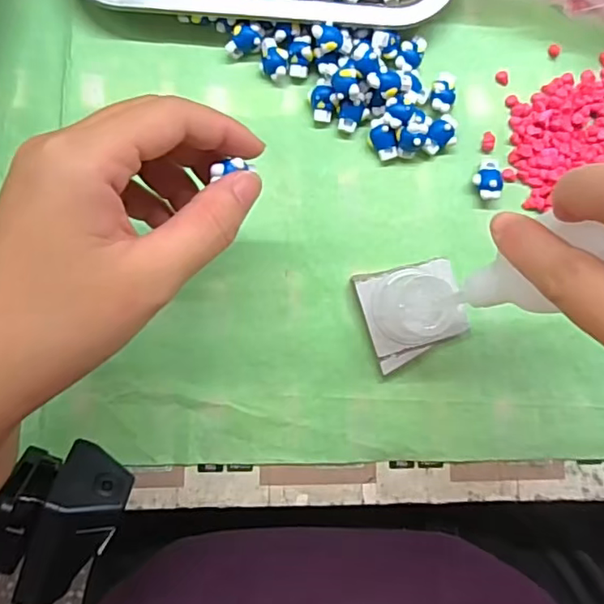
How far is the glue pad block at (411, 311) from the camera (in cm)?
28.4
